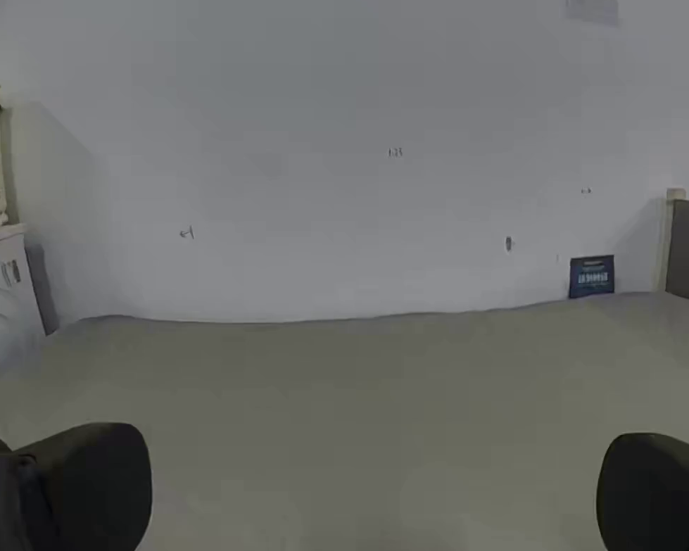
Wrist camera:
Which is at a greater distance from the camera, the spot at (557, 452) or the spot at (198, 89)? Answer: the spot at (198, 89)
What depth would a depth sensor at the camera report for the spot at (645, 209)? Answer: ~1090 mm
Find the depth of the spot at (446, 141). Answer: ~1063 mm
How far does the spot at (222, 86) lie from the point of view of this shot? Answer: ~1037 mm
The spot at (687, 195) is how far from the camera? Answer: ~1066 mm
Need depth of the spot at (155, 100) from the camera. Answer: ~1052 mm
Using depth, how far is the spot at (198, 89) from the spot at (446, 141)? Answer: ~741 mm
